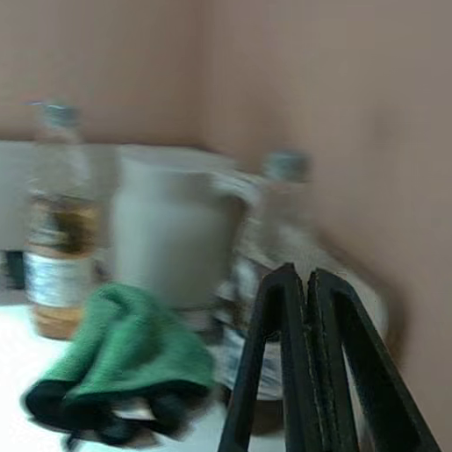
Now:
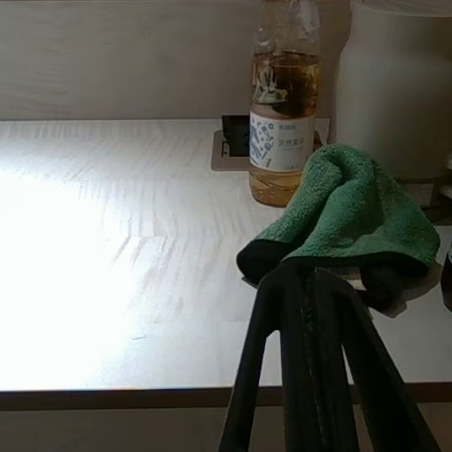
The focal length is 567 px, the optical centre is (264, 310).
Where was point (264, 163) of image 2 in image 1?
[46, 299]
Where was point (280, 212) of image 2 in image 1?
[64, 348]
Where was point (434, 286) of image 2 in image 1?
[215, 405]
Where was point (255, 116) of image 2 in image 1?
[33, 256]
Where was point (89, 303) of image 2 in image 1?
out of view
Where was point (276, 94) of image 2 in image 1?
[54, 236]
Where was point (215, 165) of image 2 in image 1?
out of view
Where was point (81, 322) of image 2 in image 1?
out of view
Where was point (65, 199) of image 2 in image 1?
out of view
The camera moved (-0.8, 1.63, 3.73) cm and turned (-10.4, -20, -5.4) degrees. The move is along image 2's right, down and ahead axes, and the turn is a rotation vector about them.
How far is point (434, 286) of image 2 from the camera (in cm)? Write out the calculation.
Same point in image 1: (215, 405)
Lens distortion: small
With the camera's turn undone = (215, 405) rotated by (10.4, 20, 5.4) degrees = (412, 306)
Disparity in x = 412 - 434 = -22 px
Pixels from centre = 412 - 264 = 148 px
Depth = (focal length * move right - pixels from centre * move ahead) / disparity = (567 * (-0.8) - 148 * 3.73) / (-22) = (-453.6 - 552.04) / (-22) = -1005.64 / (-22) = 45.7 cm
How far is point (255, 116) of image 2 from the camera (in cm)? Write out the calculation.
Same point in image 1: (33, 256)
Lens distortion: small
With the camera's turn undone = (33, 256) rotated by (10.4, 20, 5.4) degrees = (249, 144)
Disparity in y = 144 - 116 = 28 px
Pixels from centre = 144 - 310 = -166 px
Depth = (focal length * move down - pixels from centre * move ahead) / disparity = (567 * 1.63 - (-166) * 3.73) / 28 = (924.21 - (-619.18)) / 28 = 1543.39 / 28 = 55.1 cm
